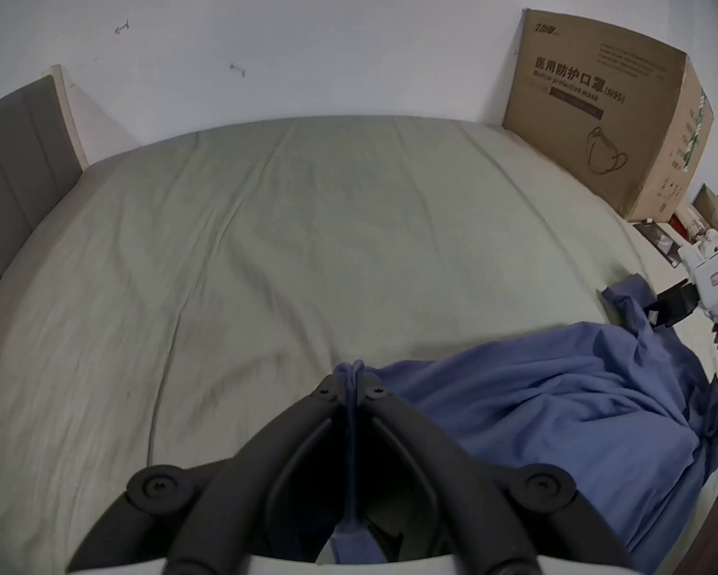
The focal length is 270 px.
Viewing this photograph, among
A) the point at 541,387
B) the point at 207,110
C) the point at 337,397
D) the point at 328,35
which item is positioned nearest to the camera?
the point at 337,397

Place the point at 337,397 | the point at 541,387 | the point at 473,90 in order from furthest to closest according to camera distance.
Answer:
the point at 473,90
the point at 541,387
the point at 337,397

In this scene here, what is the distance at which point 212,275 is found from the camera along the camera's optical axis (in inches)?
10.64

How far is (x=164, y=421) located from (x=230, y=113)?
0.79 metres

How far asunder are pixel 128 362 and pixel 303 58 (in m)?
0.80

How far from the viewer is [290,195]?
379 millimetres

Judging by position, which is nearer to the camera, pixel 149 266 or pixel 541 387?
pixel 541 387

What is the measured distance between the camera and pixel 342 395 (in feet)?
0.31

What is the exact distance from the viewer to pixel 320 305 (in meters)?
0.26

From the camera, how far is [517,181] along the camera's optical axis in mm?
483

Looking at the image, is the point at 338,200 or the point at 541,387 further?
the point at 338,200

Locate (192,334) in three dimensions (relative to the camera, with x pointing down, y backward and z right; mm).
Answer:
(47, -222, -154)

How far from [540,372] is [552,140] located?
845 millimetres

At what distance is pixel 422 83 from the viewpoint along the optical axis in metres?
0.68

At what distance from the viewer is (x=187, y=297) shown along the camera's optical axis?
24.7 centimetres

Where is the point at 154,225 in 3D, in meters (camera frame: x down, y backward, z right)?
(-0.087, -0.323, -0.303)

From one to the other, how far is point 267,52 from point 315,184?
514mm

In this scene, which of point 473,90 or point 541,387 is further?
point 473,90

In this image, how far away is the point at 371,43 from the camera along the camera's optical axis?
22.21 inches

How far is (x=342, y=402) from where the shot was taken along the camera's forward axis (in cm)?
9.1

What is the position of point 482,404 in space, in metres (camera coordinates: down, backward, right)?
(0.089, -0.180, 0.092)

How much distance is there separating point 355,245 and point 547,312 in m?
0.24

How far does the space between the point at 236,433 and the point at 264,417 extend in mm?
25
